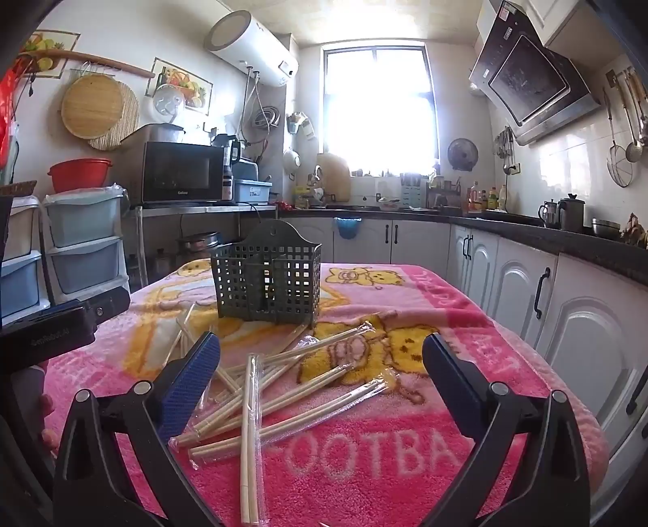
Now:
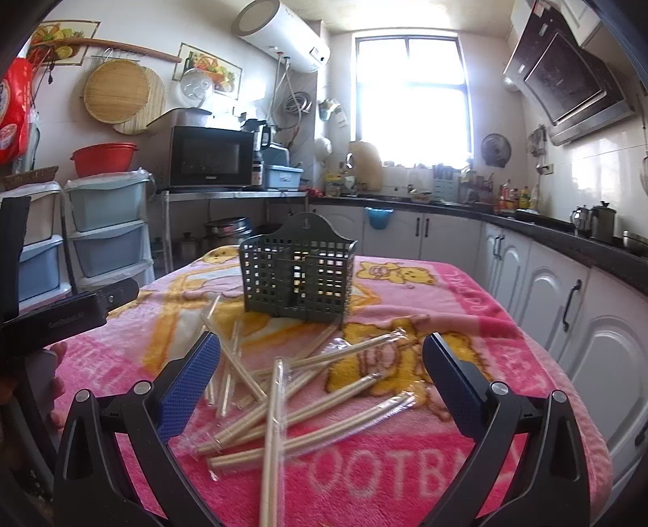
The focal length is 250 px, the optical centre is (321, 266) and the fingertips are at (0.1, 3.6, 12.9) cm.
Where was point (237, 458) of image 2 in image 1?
[216, 447]
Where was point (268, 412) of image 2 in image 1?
[244, 403]
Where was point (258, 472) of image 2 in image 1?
[236, 459]
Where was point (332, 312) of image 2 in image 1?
[302, 312]
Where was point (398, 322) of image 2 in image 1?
[366, 319]
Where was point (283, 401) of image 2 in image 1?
[257, 392]
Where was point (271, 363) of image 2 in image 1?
[245, 360]
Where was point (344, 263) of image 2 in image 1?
[311, 265]
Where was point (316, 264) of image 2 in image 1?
[284, 267]
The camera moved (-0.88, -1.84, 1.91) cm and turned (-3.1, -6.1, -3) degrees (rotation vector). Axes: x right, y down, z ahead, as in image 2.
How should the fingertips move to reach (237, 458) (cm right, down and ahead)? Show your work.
Same point in image 1: (216, 447)
Lens distortion: too large to triangulate
Depth by eye ≈ 14.2 cm
Right of the camera ≈ -6.5 cm
Down from the camera ≈ 14.8 cm
From the fingertips = (right, down, depth) − fingertips = (-6.5, 14.8, 14.2) − (0.1, 3.6, 12.9) = (-6.6, 11.2, 1.3) cm
If I closed now, would that point be between the fingertips? no
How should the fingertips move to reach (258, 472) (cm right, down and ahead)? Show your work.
Same point in image 1: (236, 459)
Lens distortion: too large to triangulate
Depth by eye ≈ 13.5 cm
Right of the camera ≈ -4.8 cm
Down from the camera ≈ 15.4 cm
From the fingertips = (right, down, depth) − fingertips = (-4.8, 15.4, 13.5) − (0.1, 3.6, 12.9) = (-4.9, 11.8, 0.6) cm
If I closed now, would that point be between the fingertips? no
